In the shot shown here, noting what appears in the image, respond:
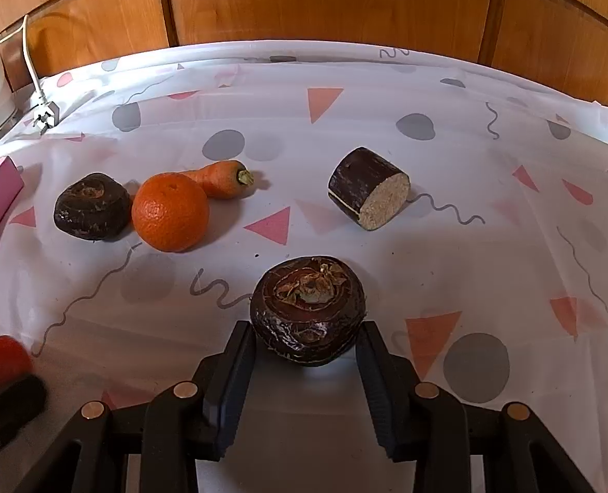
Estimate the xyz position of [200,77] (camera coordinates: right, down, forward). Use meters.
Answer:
(-0.108, -0.176, 0.286)

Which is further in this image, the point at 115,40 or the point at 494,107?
the point at 115,40

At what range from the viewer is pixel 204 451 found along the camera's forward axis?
63 mm

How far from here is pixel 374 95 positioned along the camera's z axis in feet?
0.680

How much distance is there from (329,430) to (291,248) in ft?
0.283

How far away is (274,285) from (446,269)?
0.085 meters

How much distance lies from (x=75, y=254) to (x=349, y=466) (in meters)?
0.172

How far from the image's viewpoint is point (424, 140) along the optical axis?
208 mm

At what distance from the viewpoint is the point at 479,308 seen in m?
0.128

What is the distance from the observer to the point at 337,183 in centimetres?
15.2

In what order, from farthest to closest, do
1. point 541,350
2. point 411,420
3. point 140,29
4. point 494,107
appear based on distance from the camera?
1. point 140,29
2. point 494,107
3. point 541,350
4. point 411,420

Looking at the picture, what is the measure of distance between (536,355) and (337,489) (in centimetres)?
10.3

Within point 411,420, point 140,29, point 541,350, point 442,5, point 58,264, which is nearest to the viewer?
point 411,420

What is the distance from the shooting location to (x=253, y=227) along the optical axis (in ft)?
0.537

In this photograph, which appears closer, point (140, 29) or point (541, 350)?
point (541, 350)

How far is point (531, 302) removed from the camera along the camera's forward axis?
128 mm

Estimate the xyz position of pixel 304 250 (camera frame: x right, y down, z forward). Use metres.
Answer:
(0.000, 0.002, 0.154)

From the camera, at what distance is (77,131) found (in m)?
0.229

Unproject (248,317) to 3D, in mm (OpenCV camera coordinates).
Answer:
(-23, 30, 130)

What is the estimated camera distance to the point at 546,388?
3.89 inches

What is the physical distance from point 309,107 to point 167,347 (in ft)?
0.592

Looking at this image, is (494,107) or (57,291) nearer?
(57,291)

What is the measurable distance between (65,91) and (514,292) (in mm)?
523
